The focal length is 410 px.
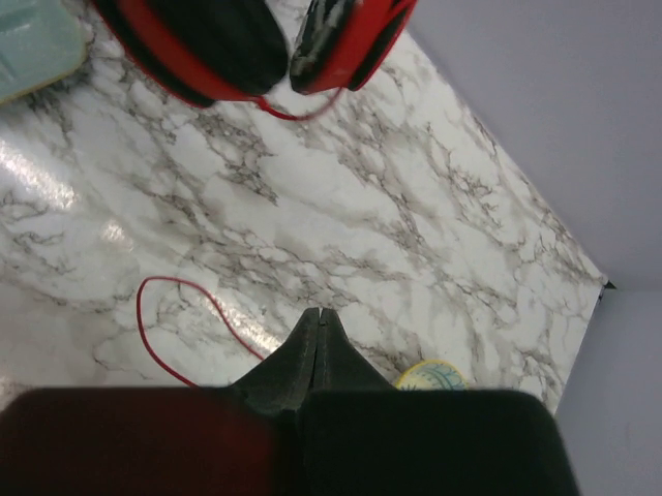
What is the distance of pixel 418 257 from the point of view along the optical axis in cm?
54.3

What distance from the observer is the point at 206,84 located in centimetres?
19.7

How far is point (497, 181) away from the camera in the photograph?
2.059 feet

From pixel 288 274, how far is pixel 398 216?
17.2 cm

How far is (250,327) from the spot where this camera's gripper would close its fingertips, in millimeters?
300

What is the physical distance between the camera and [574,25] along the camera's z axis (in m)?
0.454

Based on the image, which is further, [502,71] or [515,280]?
[515,280]

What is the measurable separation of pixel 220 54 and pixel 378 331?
0.385 m

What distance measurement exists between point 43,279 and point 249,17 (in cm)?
29.6

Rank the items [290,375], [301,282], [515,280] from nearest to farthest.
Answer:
[290,375]
[301,282]
[515,280]

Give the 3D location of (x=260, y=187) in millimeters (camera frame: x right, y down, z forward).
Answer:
(-81, -69, 448)

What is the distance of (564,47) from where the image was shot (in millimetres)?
478

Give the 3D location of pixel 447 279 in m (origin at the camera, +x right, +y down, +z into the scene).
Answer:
(0.158, 0.041, 0.564)

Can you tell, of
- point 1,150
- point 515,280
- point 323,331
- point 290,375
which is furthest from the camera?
point 515,280

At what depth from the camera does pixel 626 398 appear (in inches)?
24.91

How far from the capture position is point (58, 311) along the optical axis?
353 mm

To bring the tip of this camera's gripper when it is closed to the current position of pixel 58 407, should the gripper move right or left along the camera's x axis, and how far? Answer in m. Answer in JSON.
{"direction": "left", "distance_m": 0.016}

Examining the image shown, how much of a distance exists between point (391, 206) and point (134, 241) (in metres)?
0.305

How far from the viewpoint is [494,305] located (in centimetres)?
60.3

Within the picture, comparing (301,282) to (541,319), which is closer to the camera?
(301,282)

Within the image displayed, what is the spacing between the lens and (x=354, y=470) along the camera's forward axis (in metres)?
0.030

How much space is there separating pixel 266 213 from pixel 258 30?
26.2 cm

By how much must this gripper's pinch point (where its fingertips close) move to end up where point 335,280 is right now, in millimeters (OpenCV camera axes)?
(8, 16, 333)

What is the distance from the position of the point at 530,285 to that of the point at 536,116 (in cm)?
25.8

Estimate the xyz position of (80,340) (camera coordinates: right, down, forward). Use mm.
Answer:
(-226, 81, 359)

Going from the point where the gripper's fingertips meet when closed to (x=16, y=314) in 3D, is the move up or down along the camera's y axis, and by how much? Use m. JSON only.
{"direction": "down", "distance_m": 0.035}

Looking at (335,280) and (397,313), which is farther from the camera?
(397,313)
